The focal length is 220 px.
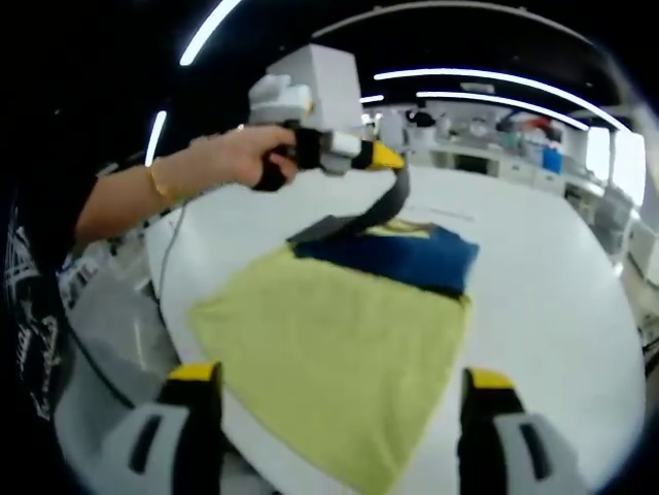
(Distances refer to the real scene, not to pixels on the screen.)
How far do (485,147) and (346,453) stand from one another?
3.96 meters

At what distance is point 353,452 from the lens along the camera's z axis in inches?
5.02

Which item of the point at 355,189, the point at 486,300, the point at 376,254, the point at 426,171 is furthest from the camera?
the point at 426,171

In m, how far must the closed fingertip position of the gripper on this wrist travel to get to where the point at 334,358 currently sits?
0.09

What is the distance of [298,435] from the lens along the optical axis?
0.14 m

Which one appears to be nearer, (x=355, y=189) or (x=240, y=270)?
(x=240, y=270)

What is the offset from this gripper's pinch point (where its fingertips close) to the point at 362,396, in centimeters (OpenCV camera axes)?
(1.1, 6.1, 4.3)

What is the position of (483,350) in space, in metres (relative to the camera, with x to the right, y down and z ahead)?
(0.154, 0.087, 0.181)

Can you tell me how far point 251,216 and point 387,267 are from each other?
0.52 metres

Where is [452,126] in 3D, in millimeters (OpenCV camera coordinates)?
(3176, -3936, 4451)

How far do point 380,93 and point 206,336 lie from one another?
22.776ft

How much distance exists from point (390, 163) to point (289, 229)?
0.33 metres

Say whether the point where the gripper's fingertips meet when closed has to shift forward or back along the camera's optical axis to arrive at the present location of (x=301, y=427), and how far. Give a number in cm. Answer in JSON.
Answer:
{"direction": "forward", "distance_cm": 2.3}

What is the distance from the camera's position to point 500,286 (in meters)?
0.25

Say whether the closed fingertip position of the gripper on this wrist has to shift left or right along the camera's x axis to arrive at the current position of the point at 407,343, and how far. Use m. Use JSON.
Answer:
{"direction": "right", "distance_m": 0.061}

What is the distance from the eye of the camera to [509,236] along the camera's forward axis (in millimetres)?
351

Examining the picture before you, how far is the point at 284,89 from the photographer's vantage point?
0.17 metres

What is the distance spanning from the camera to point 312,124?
2.50m

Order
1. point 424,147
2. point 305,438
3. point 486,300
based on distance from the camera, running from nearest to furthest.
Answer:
point 305,438 < point 486,300 < point 424,147

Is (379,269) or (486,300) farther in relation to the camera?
(379,269)

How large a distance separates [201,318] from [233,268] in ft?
0.44

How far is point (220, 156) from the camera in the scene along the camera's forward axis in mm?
161

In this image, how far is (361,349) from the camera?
0.22 m

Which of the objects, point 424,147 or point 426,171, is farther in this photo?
point 424,147

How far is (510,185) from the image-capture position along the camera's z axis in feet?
2.19

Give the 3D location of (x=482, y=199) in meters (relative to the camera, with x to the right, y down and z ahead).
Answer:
(0.446, -0.212, 0.539)

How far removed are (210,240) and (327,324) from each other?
48.7cm
